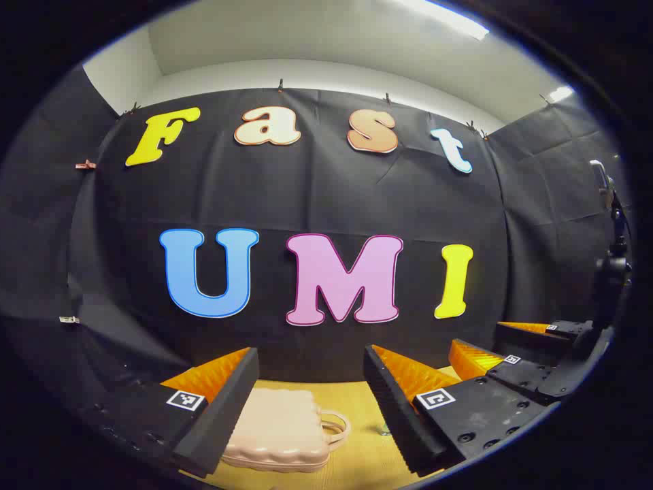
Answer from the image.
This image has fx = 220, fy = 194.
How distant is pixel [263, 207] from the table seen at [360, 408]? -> About 80.8 centimeters.
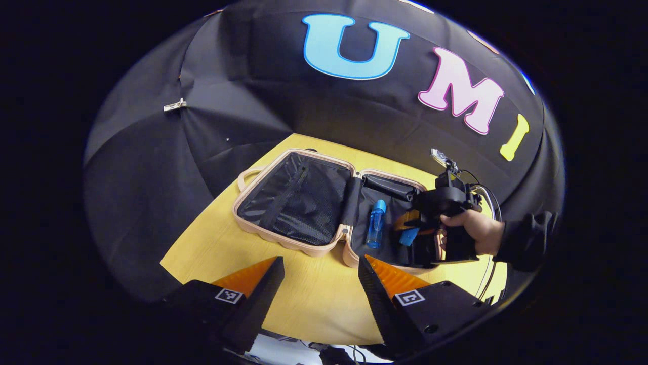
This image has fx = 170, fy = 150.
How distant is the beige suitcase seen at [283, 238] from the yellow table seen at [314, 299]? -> About 15.2 centimeters.
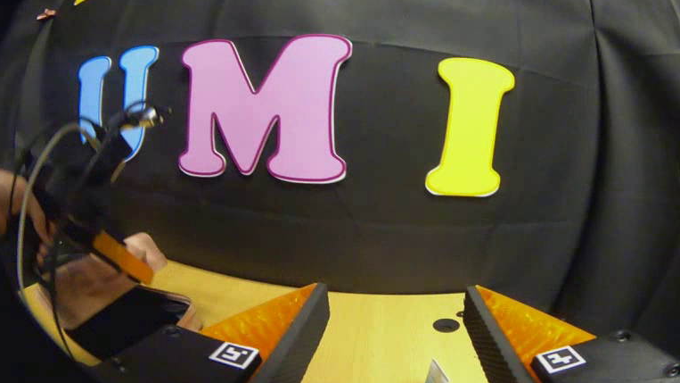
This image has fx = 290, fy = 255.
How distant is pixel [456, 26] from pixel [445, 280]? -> About 66.3 centimeters.
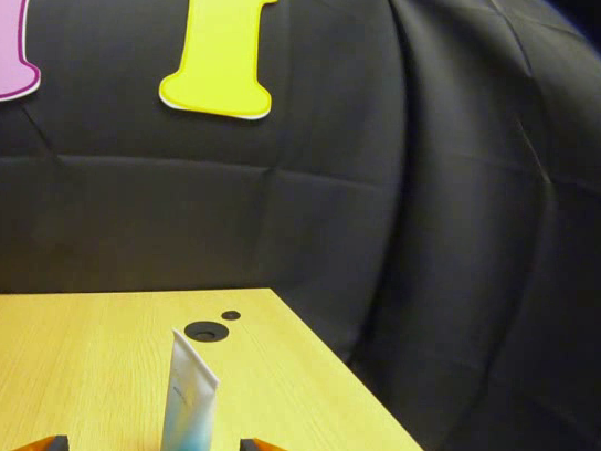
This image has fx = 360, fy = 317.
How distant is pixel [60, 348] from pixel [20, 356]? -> About 5.0 centimeters.
